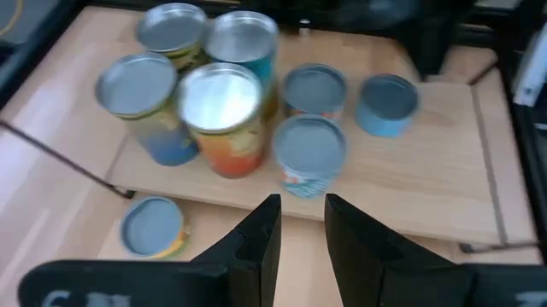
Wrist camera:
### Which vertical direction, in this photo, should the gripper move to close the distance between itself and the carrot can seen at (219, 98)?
up

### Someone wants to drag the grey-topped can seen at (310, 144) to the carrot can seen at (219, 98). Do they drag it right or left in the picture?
left

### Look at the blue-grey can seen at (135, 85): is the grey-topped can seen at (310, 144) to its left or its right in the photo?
right

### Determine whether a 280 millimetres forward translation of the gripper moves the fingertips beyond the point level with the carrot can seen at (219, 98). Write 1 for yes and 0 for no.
1

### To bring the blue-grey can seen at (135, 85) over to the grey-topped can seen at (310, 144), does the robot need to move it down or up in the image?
down

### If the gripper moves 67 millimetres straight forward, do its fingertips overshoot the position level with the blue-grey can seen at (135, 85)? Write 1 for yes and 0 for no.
0

